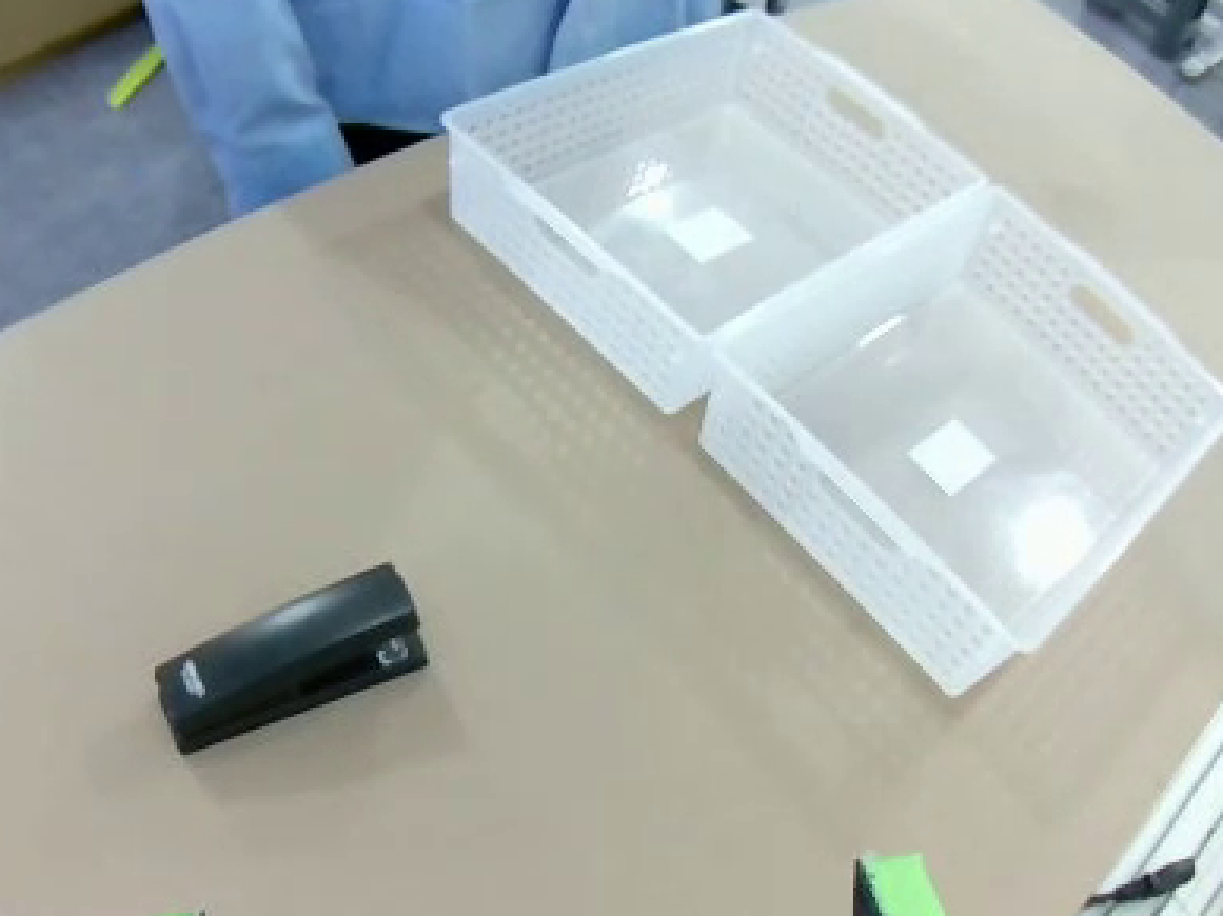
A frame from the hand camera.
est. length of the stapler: 11.4 centimeters
